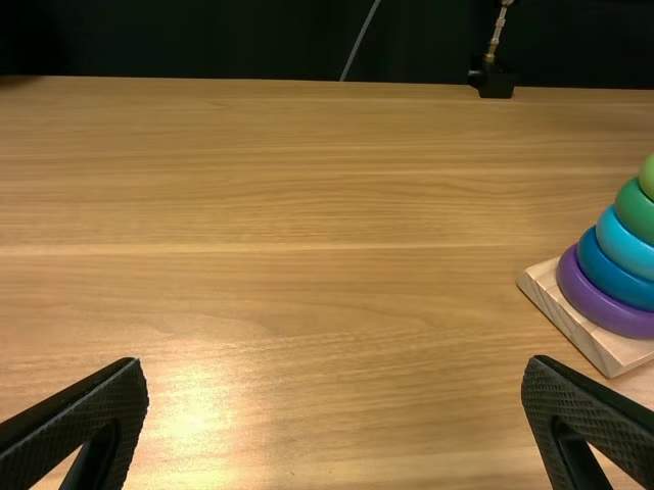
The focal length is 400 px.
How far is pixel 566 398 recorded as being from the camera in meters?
0.07

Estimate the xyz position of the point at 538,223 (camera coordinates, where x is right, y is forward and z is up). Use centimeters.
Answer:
(18.3, 35.0, 1.8)

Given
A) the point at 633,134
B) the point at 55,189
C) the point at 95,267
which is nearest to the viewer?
the point at 95,267

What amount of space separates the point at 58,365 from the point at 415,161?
0.35 metres

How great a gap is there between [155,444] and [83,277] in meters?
0.14

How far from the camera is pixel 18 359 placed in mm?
229

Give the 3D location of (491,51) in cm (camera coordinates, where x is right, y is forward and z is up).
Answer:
(22.9, 56.6, 27.4)

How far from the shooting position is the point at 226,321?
25.7cm

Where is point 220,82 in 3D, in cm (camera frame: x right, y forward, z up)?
(-15.4, 55.6, 22.5)

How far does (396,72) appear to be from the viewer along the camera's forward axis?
1.905 feet

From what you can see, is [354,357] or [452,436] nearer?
[452,436]

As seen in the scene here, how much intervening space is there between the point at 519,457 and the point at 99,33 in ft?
2.10

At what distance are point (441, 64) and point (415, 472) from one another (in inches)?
21.60

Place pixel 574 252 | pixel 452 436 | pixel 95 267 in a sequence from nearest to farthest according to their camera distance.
pixel 452 436 < pixel 574 252 < pixel 95 267

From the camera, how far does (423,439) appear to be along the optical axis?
0.679ft

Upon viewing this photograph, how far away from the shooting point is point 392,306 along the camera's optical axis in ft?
0.90

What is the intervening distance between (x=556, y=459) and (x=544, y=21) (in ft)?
2.13

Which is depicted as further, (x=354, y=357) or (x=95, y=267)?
(x=95, y=267)

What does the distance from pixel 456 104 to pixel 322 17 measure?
213 mm

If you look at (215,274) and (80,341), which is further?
(215,274)

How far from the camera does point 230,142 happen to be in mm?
431

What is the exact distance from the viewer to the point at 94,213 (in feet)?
1.09

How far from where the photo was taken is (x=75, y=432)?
6.2 centimetres
